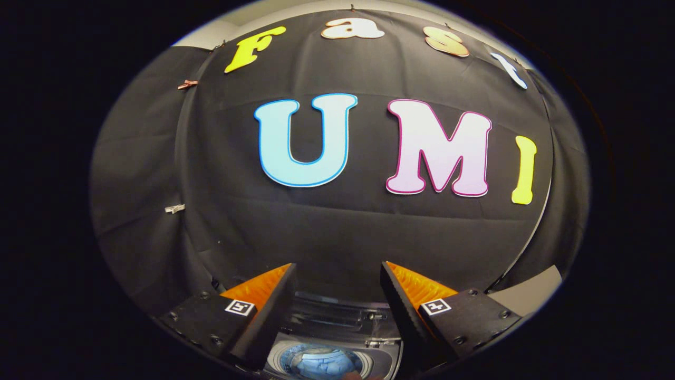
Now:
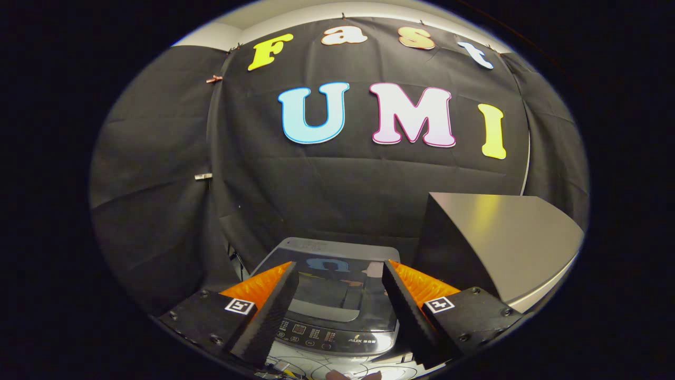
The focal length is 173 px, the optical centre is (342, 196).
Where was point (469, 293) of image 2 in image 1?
on the gripper
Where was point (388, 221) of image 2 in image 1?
hidden
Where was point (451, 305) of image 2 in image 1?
on the gripper
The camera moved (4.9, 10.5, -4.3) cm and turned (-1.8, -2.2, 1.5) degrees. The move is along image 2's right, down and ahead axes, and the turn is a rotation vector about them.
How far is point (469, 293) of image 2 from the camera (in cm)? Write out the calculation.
In image 1: it moves with the camera, so can't triangulate
Depth by eye ≈ 6.3 cm
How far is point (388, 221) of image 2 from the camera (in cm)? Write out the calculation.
In image 1: hidden, so can't triangulate
Depth by eye ≈ 74.1 cm
